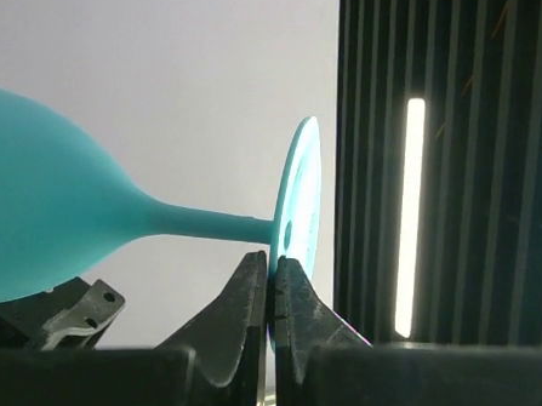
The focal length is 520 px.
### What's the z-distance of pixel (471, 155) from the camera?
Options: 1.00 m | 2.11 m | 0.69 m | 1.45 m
2.11 m

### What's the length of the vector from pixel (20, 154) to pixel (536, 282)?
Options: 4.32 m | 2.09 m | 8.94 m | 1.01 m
2.09 m

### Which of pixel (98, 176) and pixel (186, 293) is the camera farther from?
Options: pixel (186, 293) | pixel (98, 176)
pixel (186, 293)

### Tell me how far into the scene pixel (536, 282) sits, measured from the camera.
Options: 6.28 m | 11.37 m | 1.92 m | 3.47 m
1.92 m

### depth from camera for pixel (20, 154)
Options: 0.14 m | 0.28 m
0.14 m

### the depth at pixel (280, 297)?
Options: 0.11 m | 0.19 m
0.11 m

